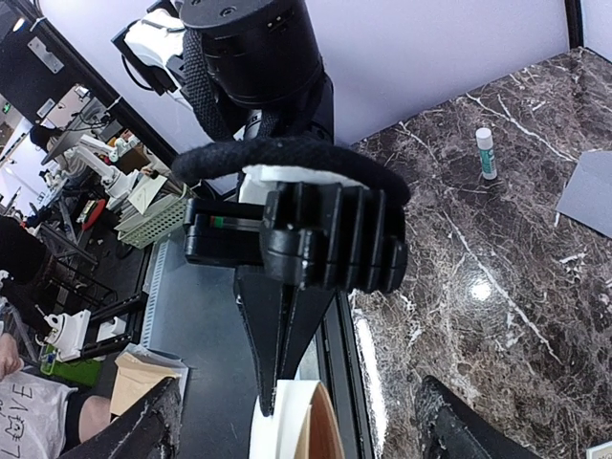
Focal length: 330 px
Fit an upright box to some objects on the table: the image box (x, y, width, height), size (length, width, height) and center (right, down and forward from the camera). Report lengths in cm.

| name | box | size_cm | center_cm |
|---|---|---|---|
| glue stick | [476, 128, 21, 52] | [2.5, 1.7, 8.7] | [27.2, -10.8, 43.3] |

